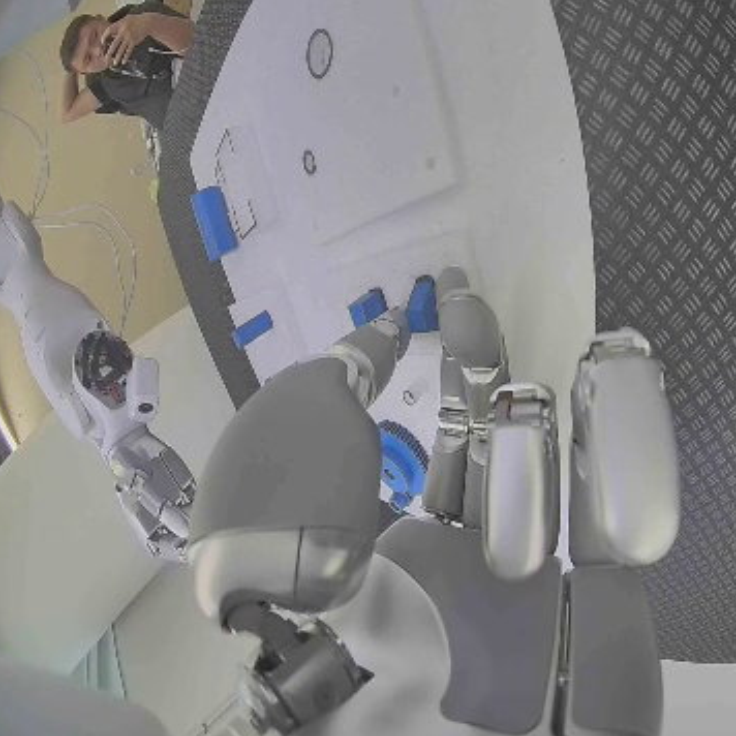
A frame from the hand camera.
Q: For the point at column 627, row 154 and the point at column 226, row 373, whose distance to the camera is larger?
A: My answer is the point at column 226, row 373.
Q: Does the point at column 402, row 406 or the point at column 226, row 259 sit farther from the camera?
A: The point at column 226, row 259, I'd say.
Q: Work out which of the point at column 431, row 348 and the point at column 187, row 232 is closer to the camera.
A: The point at column 431, row 348 is nearer.
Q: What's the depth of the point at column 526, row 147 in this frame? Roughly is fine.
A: That's 8 cm.
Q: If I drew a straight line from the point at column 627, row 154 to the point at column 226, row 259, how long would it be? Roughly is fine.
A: They're about 37 cm apart.
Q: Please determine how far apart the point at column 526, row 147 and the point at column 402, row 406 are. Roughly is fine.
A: About 15 cm.
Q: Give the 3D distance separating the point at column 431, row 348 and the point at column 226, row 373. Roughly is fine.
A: Approximately 52 cm.
